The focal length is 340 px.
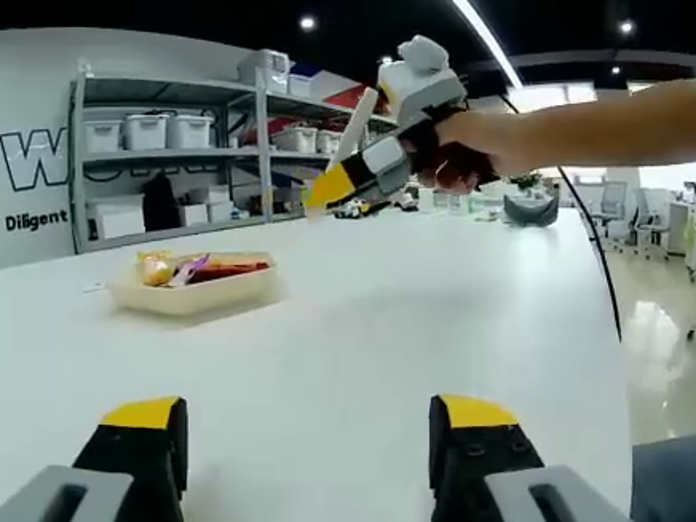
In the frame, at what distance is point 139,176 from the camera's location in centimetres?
235.5

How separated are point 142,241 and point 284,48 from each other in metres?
2.825

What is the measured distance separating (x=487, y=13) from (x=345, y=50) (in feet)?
6.387

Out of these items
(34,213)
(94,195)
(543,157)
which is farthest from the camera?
(94,195)

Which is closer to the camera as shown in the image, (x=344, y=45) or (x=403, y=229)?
(x=403, y=229)

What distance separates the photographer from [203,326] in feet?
0.916

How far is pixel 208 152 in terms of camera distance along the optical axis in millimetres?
2182

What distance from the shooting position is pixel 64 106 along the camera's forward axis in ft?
5.610

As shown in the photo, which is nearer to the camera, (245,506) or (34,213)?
(245,506)

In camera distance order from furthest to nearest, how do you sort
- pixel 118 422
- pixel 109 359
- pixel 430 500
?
pixel 109 359, pixel 430 500, pixel 118 422

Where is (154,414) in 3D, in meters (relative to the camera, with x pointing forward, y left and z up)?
(0.085, 0.059, -0.049)

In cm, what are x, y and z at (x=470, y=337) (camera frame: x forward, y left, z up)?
(23.6, -9.2, -5.7)

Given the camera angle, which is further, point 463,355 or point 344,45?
point 344,45

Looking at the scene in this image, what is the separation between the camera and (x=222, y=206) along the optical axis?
103.19 inches

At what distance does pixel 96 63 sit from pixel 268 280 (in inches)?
117.16

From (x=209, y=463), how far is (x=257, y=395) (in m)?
0.060

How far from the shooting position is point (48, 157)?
1688 mm

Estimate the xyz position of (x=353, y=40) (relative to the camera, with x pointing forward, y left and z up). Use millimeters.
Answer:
(3612, -150, 2769)

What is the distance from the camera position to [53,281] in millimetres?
459

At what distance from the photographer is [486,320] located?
0.267m

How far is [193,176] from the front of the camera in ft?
8.940

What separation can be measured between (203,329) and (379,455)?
0.201 metres

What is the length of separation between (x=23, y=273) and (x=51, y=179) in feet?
6.404
